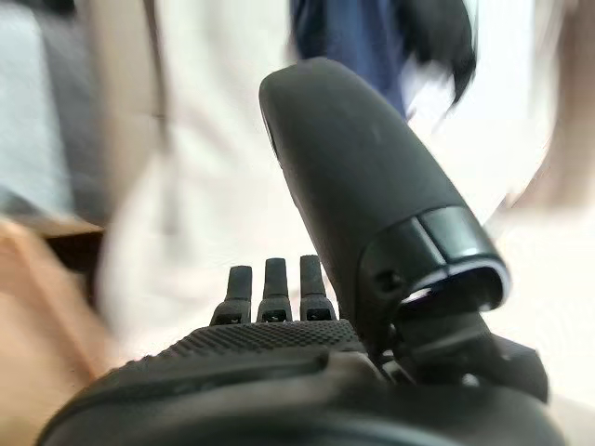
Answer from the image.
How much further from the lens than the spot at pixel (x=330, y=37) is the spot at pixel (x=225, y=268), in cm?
10.3 centimeters
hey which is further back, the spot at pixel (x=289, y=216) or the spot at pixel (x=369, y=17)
The spot at pixel (x=289, y=216)
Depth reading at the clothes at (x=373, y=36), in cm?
33.5 centimeters
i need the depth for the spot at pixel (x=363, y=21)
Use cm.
32.5 centimeters
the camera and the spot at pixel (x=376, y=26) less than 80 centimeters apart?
Yes
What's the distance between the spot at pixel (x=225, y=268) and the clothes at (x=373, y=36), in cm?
36.5 centimeters
